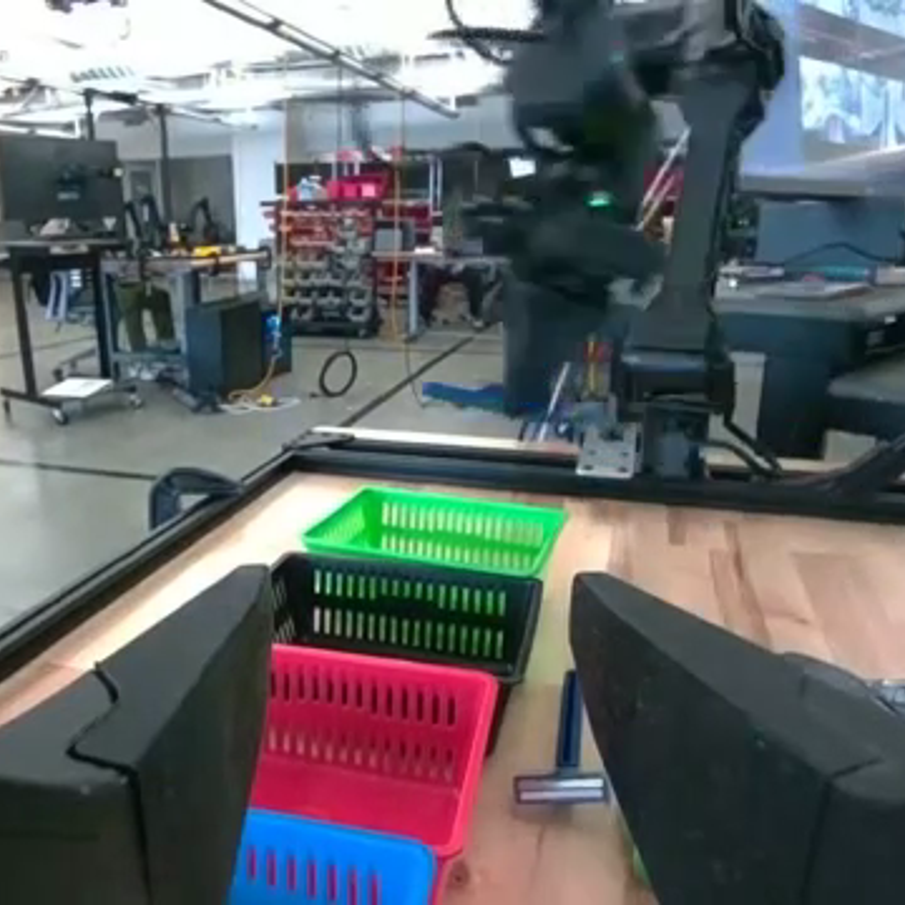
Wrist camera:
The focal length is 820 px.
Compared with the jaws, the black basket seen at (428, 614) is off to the right.
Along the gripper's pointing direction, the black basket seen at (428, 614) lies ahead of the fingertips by 11.7 inches.
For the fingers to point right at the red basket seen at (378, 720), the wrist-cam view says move down.
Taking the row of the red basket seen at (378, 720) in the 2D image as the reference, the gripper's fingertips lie above it.
